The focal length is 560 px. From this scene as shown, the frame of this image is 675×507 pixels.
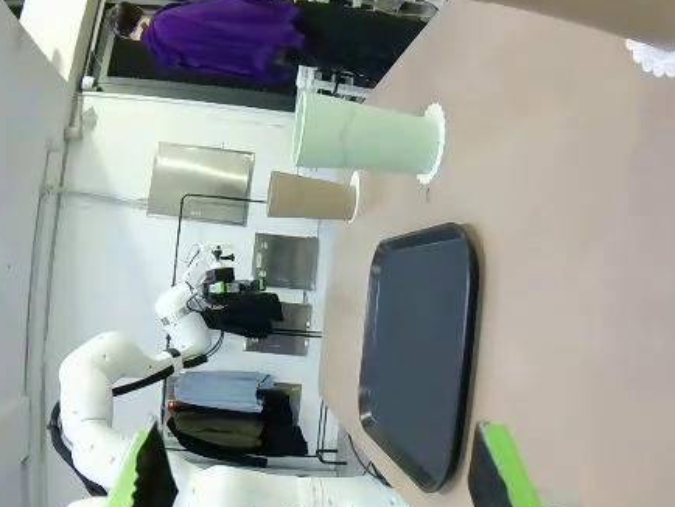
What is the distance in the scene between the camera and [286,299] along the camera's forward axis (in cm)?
445.4

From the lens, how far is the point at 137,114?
4386 mm

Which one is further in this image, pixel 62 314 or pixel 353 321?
pixel 62 314

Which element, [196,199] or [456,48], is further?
[196,199]

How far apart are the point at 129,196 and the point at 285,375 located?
74.84 inches

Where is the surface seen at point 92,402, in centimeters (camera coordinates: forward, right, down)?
(97.5, -46.3, 27.8)

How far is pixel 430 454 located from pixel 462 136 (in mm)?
325

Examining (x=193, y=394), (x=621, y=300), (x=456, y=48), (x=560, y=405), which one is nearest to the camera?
(x=621, y=300)

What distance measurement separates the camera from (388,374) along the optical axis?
0.713 m

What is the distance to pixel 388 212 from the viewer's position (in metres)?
0.809

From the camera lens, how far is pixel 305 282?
4.426m

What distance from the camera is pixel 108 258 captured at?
4224 mm

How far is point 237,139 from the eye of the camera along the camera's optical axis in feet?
14.619

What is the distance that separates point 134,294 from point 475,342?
4.112m

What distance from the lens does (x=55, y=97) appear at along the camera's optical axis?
3.907m

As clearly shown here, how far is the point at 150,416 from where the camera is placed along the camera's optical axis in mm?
4227

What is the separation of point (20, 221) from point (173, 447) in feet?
6.771

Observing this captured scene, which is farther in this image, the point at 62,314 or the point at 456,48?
the point at 62,314

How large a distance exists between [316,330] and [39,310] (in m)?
2.225

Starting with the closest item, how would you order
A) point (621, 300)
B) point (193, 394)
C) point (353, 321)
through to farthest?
point (621, 300) < point (353, 321) < point (193, 394)

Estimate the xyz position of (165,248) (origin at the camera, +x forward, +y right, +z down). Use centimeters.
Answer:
(428.5, -134.2, -5.1)

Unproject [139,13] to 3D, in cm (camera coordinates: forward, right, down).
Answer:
(250.2, -96.1, -120.0)

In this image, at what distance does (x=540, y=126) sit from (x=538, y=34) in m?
0.081
